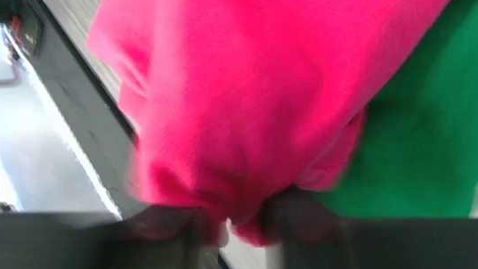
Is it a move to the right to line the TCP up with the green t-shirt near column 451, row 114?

yes

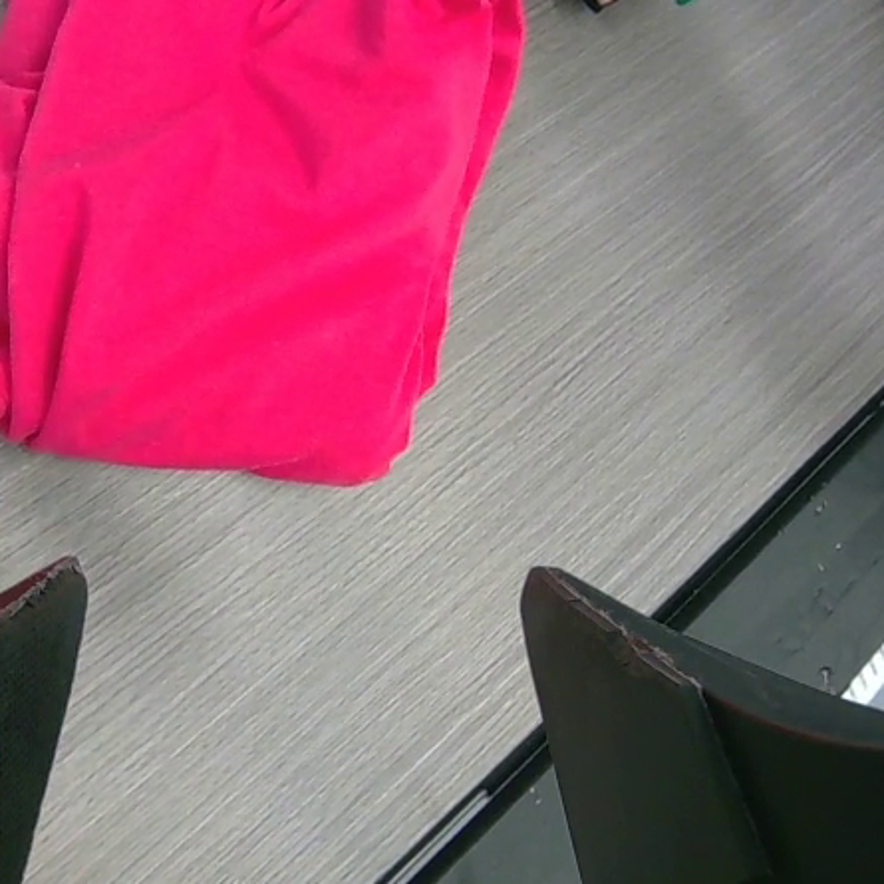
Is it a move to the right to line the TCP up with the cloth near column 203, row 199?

no

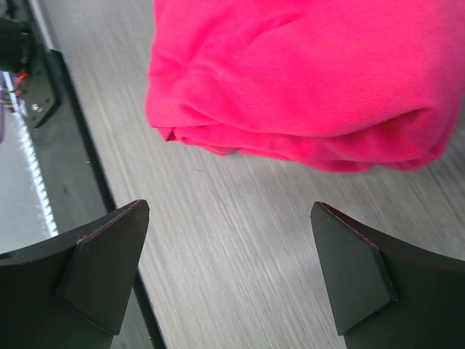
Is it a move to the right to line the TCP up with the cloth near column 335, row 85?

yes

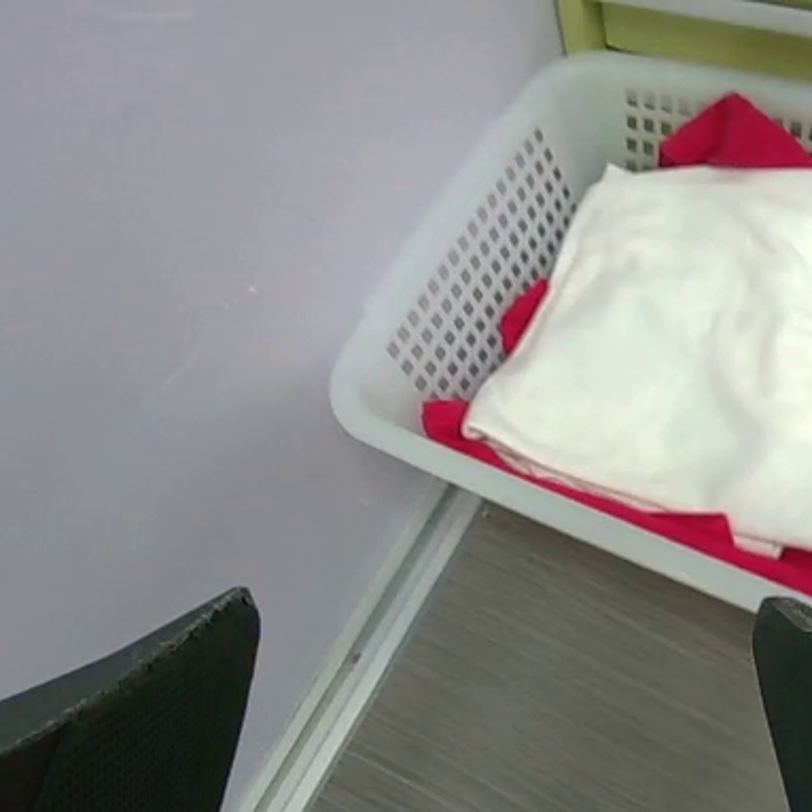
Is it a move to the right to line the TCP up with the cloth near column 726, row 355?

yes

